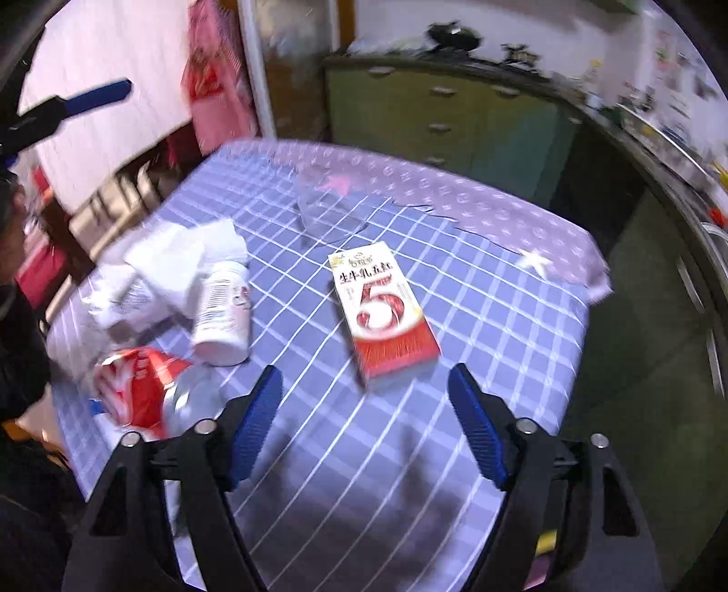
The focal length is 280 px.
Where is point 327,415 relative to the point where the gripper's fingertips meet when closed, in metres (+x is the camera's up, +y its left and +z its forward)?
(-0.044, 0.024, 0.055)

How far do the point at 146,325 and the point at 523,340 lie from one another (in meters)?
0.347

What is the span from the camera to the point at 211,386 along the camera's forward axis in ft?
0.589

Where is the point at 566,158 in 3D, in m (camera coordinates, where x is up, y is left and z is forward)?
(0.639, -0.921, 0.881)

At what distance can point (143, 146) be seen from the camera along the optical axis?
2.367 ft

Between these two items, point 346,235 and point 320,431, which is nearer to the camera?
point 320,431

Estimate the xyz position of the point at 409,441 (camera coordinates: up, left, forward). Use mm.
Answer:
(-94, -33, 172)

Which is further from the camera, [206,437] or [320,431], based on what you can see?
[320,431]

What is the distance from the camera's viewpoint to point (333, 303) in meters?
0.240

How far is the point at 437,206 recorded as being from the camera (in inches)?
12.24

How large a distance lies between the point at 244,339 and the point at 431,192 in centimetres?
26.5

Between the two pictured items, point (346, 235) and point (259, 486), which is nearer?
point (259, 486)

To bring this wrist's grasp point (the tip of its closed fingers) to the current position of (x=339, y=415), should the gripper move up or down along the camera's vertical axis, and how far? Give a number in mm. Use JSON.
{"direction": "down", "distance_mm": 43}

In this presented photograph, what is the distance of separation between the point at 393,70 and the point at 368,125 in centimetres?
39.4

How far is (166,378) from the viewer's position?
149 mm

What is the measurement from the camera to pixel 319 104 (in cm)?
130.0

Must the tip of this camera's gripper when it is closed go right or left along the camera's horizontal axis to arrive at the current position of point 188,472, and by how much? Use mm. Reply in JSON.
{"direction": "left", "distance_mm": 45}

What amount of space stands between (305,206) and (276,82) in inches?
42.42

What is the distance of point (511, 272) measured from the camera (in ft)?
0.822

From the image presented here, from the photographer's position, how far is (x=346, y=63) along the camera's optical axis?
110.8cm

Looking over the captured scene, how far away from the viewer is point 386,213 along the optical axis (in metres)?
0.308

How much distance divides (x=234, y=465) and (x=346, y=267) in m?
0.174

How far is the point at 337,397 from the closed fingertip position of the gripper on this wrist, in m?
0.073

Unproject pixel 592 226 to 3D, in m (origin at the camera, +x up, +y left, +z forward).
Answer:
(0.255, -0.791, 0.692)

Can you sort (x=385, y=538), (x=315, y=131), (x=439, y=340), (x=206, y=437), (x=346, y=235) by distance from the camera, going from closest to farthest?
(x=206, y=437)
(x=385, y=538)
(x=439, y=340)
(x=346, y=235)
(x=315, y=131)

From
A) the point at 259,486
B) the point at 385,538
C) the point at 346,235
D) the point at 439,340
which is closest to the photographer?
the point at 385,538

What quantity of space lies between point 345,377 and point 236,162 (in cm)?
42.1
